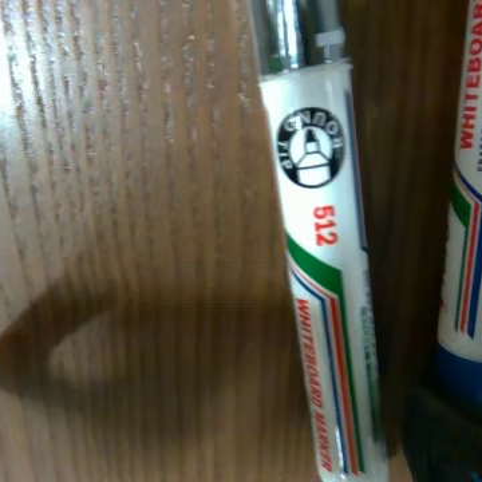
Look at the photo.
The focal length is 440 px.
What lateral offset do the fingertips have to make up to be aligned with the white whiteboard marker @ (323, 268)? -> Right 26 millimeters.
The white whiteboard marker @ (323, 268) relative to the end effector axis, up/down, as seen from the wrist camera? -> Up 33 millimeters.
